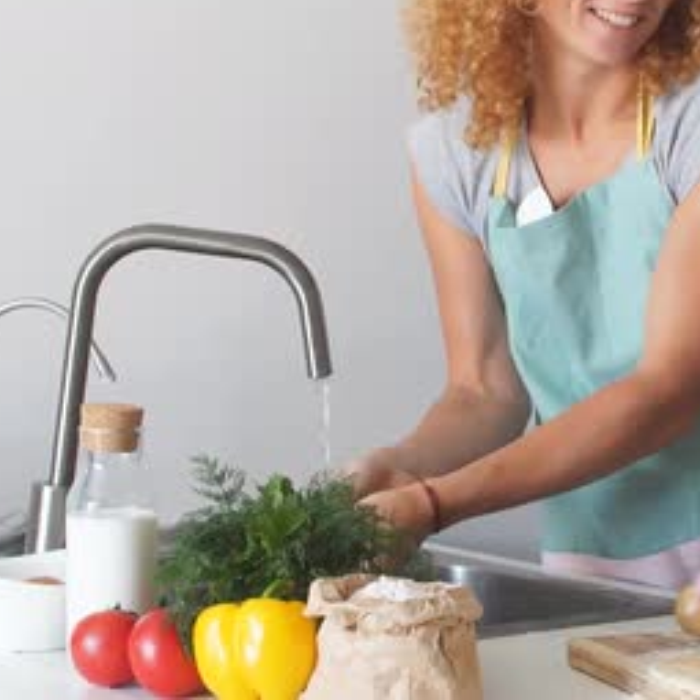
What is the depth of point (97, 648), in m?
1.572
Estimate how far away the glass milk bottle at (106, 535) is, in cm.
166.8
